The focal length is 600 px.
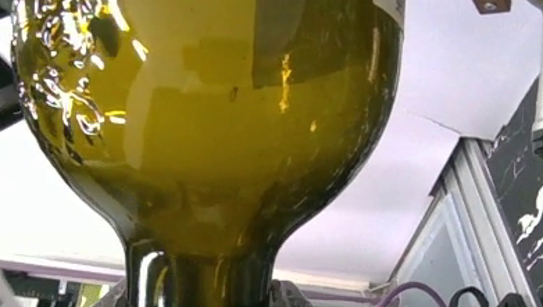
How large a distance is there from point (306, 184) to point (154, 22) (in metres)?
0.036

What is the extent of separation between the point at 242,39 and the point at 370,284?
0.850m

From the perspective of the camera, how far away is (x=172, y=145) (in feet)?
0.316

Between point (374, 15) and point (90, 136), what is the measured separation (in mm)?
52

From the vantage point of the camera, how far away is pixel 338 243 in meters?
0.854

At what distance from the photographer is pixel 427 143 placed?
75.3cm

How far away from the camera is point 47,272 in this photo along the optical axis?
80.5 cm

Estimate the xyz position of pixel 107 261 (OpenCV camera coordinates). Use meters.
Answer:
(-0.237, 0.156, 0.845)

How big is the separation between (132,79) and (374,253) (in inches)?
31.80

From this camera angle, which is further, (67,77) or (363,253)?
(363,253)

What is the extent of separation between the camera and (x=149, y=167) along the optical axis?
0.321 feet

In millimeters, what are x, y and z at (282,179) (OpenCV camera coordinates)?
(2, 5, 101)

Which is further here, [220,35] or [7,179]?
[7,179]

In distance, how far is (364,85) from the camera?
104 mm

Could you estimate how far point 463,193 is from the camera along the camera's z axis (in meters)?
0.729

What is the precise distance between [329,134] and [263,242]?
24 millimetres

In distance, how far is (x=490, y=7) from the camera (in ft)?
1.362

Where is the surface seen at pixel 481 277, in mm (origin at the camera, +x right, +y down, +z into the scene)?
(226, 135, 654)

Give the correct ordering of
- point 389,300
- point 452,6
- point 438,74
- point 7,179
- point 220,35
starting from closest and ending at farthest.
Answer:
point 220,35, point 452,6, point 438,74, point 7,179, point 389,300

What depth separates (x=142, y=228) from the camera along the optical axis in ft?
0.346

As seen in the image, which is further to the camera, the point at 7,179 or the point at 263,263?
the point at 7,179

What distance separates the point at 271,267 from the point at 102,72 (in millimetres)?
48

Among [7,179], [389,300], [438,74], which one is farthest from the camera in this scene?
[389,300]
